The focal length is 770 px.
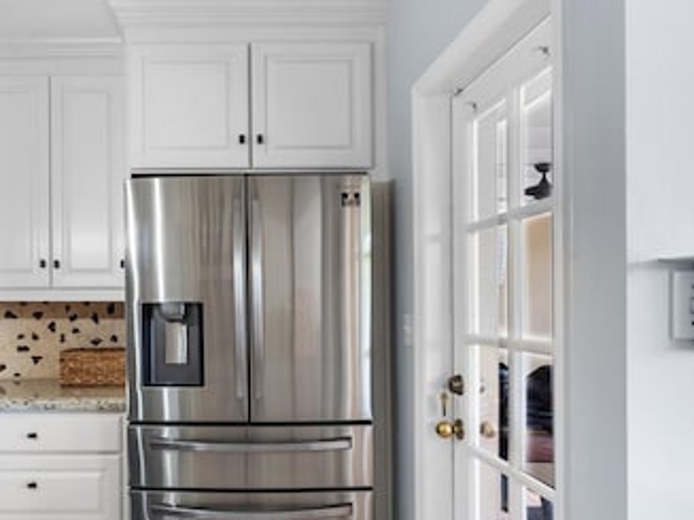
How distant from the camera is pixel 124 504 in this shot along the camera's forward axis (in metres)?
2.77

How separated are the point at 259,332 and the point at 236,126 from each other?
0.79 metres

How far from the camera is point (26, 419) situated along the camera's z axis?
8.92 ft

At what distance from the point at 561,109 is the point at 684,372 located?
518mm

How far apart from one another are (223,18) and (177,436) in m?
1.50

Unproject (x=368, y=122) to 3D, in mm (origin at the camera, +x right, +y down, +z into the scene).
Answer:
(66, -499, 2912)

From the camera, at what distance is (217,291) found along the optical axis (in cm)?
258

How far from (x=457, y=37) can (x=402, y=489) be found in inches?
57.9

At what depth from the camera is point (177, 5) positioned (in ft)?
9.03

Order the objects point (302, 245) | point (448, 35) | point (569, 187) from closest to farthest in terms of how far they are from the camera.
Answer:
point (569, 187)
point (448, 35)
point (302, 245)

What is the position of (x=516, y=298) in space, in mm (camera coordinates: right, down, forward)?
(409, 98, 2009)

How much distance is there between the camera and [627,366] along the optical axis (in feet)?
4.36

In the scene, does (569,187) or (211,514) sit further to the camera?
(211,514)

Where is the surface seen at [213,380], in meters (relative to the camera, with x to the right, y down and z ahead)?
(-0.45, 0.41, 2.56)

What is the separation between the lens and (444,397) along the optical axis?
7.83 feet

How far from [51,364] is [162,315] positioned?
1.23m

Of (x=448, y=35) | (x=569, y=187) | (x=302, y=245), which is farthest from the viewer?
(x=302, y=245)

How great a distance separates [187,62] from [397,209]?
94 cm

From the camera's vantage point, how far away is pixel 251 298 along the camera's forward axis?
2589mm

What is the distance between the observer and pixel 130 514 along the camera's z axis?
255cm

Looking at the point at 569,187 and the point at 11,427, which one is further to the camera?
the point at 11,427

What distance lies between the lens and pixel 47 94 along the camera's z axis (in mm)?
3055
